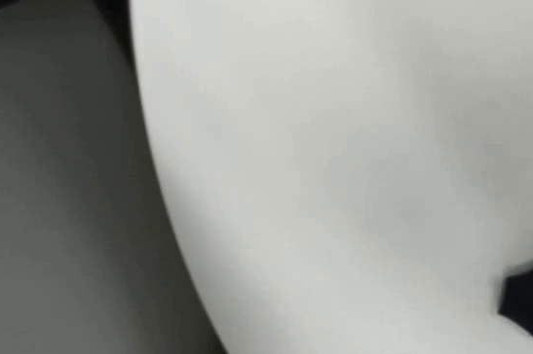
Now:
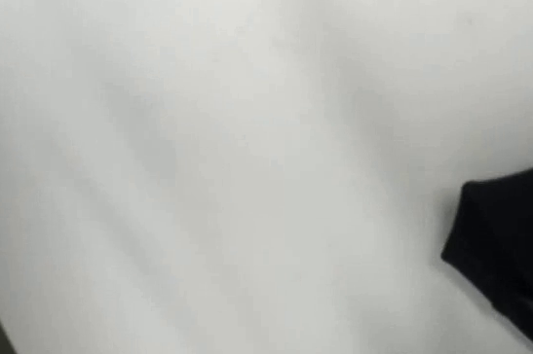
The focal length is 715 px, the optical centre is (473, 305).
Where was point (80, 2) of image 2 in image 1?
[287, 209]
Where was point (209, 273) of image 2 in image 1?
[364, 336]
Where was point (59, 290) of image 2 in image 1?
out of view
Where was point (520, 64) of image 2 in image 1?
[530, 211]
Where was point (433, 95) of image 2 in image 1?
[484, 231]
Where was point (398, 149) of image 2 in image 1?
[467, 259]
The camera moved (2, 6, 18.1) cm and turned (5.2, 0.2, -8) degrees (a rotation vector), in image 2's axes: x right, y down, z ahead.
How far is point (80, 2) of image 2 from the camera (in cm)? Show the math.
Match in image 1: (287, 209)
Lens distortion: small
Corrected for the turn = (287, 209) rotated by (-5.2, -0.2, 8) degrees = (297, 249)
Parallax in y = 249 − 2 = 247 px
Pixels from centre = 249 − 305 = -56 px
Depth = (focal length × move down − pixels from centre × move ahead) / parallax = (715 × 6 − (-56) × 18.1) / 247 = (4290 − (-1013.6)) / 247 = 5303.6 / 247 = 21.5 cm
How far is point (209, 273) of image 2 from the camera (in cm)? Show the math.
Match in image 1: (364, 336)
Lens distortion: small
Corrected for the turn = (364, 336) rotated by (-5.2, -0.2, 8) degrees = (353, 385)
Parallax in x = 353 − 209 = 144 px
Pixels from centre = 353 − 473 = -120 px
Depth = (focal length × move right − pixels from centre × move ahead) / parallax = (715 × 2 − (-120) × 18.1) / 144 = (1430 − (-2172)) / 144 = 3602 / 144 = 25.0 cm
